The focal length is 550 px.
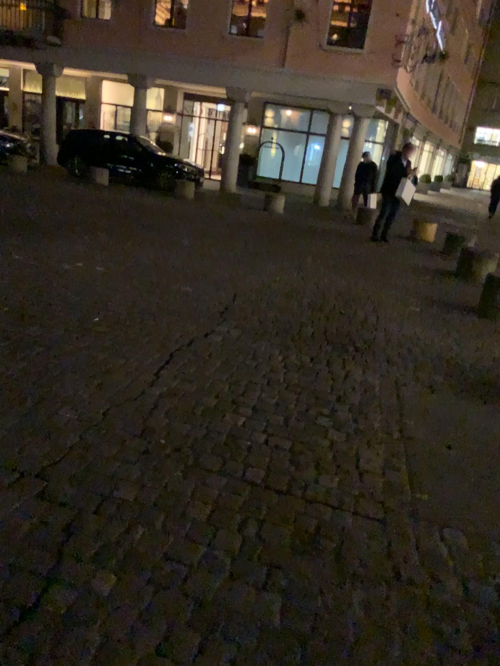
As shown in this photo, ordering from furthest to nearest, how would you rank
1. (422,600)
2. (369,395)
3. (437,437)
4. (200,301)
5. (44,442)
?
1. (200,301)
2. (369,395)
3. (437,437)
4. (44,442)
5. (422,600)

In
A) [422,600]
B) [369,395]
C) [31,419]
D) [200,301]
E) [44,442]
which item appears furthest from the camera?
[200,301]

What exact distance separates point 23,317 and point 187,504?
2038 mm

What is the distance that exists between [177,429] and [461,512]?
3.92 ft

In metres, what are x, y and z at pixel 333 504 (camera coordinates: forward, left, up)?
(2.04, -0.31, -0.67)

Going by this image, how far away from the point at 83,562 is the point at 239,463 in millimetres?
785

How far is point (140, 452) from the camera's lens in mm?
2168

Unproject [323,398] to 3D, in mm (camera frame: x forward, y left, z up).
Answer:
(2947, -396, -389)

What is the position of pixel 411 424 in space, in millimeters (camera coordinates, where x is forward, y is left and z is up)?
(2822, -835, -506)

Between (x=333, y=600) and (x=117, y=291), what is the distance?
3159 mm

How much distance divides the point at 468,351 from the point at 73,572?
350cm

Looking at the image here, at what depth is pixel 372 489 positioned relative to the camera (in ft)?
7.16

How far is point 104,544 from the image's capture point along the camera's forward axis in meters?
1.66

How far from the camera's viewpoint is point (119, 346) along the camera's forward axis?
3.21 m

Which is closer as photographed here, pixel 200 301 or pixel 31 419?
pixel 31 419

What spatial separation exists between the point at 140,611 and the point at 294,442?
3.72ft

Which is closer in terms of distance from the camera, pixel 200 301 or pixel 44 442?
pixel 44 442

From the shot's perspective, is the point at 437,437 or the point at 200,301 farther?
the point at 200,301

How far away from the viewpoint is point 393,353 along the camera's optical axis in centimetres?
387

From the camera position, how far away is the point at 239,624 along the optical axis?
4.75 ft

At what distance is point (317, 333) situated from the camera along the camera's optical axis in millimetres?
4039

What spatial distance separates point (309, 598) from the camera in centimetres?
158

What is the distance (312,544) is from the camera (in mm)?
1818
